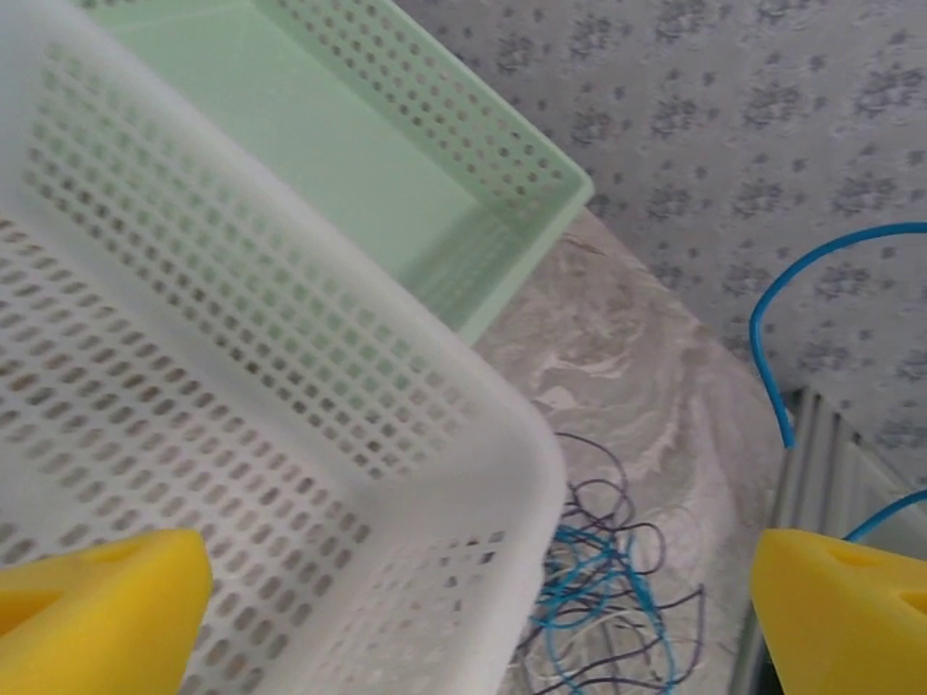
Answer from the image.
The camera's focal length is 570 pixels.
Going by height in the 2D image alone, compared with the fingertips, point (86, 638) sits lower.
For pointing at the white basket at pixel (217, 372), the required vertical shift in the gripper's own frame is down.
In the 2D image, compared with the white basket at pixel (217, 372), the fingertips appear lower.
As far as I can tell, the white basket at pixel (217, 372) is 29.2 centimeters from the camera.
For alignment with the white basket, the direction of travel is left.
